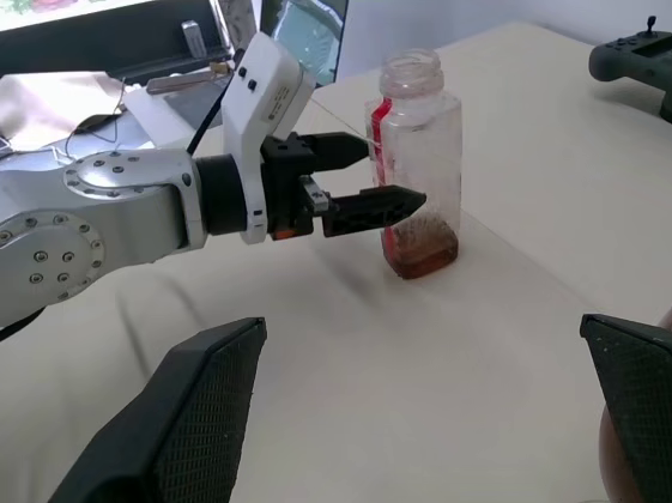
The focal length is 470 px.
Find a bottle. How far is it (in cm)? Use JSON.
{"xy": [413, 122], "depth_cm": 29.8}
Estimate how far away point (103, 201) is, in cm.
24.3
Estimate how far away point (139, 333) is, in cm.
35.4
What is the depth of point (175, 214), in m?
0.274
